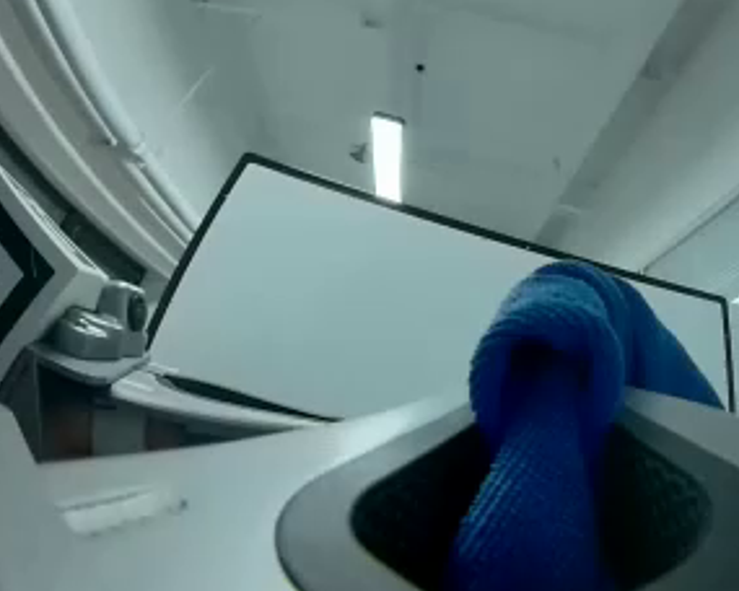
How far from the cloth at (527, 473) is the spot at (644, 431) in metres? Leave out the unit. 0.03
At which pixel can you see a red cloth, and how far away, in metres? not in this picture
